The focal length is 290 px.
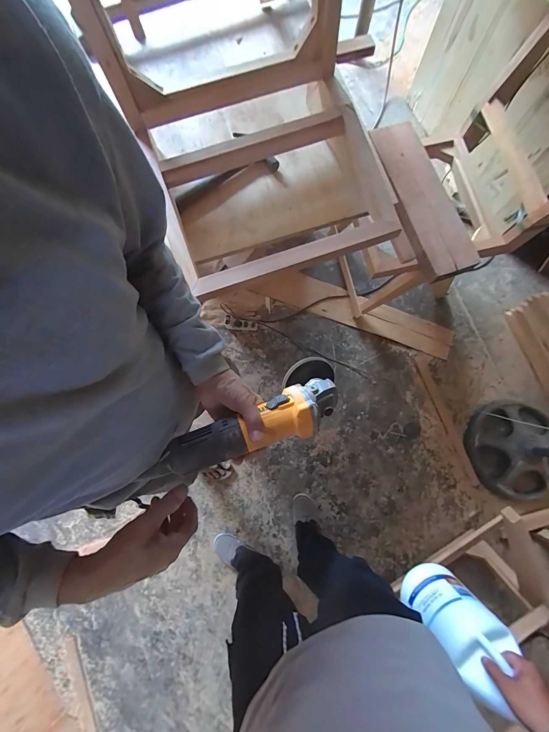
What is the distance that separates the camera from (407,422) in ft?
4.251

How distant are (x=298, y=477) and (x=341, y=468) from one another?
18.5 centimetres

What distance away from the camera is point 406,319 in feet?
4.525

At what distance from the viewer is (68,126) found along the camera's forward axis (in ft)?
0.537

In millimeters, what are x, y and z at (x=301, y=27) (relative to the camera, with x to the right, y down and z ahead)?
(73, -923, 796)

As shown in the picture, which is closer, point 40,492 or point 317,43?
point 40,492

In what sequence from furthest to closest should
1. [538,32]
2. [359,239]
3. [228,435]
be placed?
[538,32]
[359,239]
[228,435]

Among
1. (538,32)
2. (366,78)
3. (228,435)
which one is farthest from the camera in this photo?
(366,78)

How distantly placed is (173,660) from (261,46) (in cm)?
205.4

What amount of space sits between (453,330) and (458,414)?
40.3 centimetres

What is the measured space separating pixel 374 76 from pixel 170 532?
226.5cm

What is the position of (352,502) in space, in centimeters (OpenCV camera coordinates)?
(33.0, 58.0, 124.0)

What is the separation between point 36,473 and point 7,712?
147.9 cm

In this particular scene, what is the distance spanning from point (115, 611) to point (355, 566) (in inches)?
42.25

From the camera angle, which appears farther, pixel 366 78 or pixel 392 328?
pixel 366 78

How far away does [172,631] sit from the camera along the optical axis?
3.731 ft

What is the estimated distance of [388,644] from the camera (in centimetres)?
44.9

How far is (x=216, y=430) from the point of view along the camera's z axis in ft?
1.351

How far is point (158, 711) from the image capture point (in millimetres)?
1068

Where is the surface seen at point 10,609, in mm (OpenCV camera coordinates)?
(-254, 234, 281)

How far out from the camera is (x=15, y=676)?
102.3cm

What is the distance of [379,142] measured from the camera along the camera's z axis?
99.8 centimetres

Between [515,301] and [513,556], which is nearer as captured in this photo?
[513,556]
